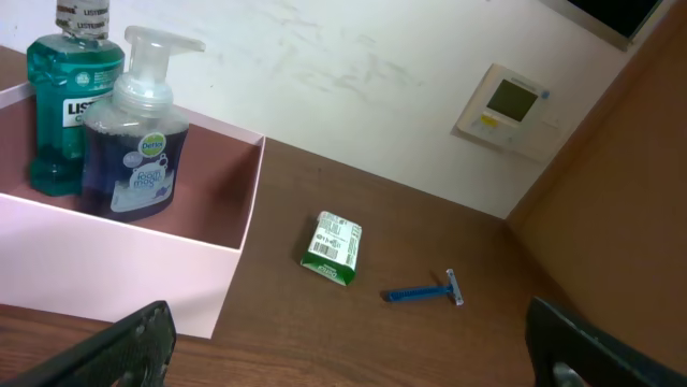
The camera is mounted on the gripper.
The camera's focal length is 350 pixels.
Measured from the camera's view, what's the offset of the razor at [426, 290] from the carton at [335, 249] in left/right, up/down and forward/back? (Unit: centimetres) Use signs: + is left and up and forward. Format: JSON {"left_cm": -10.7, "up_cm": -5.5, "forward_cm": 4.1}
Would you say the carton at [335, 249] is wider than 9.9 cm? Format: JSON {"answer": false}
